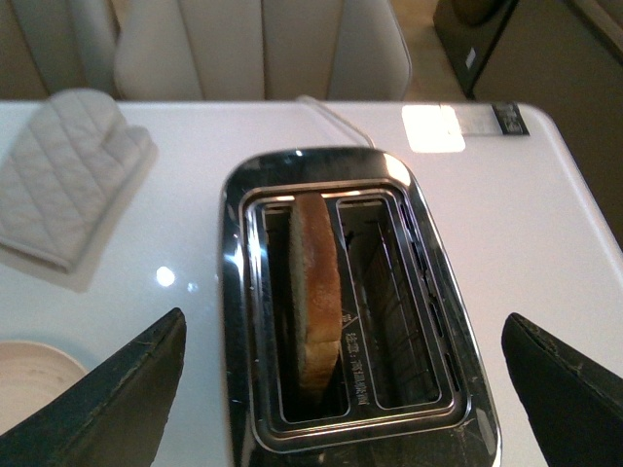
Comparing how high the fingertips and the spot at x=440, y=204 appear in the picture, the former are lower.
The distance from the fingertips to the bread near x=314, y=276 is 4.5 inches.
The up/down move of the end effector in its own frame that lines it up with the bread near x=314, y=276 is 2.2 inches down.
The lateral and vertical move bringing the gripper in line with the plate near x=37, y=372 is 10.9 inches left and 9.1 inches down.
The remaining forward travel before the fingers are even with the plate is 7.2 inches.
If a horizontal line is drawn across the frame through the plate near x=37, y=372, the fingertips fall above it.
